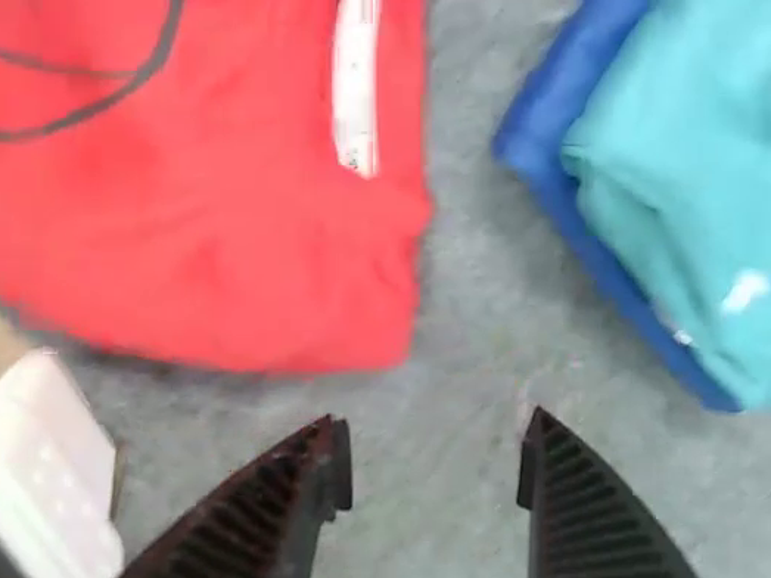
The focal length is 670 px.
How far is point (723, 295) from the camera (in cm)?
24.8
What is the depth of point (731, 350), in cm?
26.1
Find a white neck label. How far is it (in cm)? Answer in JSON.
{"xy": [354, 87], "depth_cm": 21.5}
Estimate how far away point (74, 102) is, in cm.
19.3
